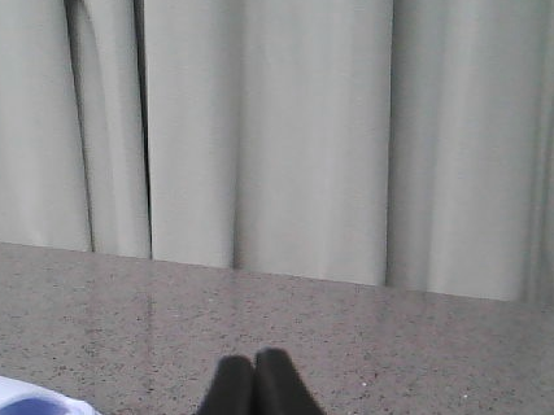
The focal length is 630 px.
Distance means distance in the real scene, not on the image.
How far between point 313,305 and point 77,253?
29.3cm

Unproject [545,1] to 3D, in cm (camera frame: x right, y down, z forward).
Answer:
(24.6, -18.8, 60.3)

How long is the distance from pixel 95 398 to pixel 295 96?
36.8cm

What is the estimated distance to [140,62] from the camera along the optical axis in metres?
0.69

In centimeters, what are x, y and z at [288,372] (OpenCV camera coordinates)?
(0.2, 2.7, 10.3)

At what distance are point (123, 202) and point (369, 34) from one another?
0.32 m

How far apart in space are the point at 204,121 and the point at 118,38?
0.403 ft

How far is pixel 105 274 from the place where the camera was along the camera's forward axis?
2.201 ft

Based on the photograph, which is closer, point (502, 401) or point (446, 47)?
point (502, 401)

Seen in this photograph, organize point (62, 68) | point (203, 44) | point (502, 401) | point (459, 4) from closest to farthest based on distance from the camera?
point (502, 401) < point (459, 4) < point (203, 44) < point (62, 68)

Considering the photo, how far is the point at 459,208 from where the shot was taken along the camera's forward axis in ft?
2.12

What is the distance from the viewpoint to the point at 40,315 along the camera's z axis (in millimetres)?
569

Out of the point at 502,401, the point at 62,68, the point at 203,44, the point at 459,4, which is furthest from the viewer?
the point at 62,68

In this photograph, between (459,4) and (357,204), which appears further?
(357,204)

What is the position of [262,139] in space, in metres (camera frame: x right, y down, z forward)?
(-0.016, -0.074, 0.690)

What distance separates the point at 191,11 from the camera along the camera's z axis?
0.64 metres

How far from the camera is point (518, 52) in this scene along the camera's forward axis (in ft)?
1.99

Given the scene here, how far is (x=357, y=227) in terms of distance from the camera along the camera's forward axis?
2.180 ft

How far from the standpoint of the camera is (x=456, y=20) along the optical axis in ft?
2.00

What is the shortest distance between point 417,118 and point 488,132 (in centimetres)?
6.9

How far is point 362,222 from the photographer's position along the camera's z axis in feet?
2.17

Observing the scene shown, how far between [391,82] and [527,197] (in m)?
0.18

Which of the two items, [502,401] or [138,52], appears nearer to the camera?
[502,401]
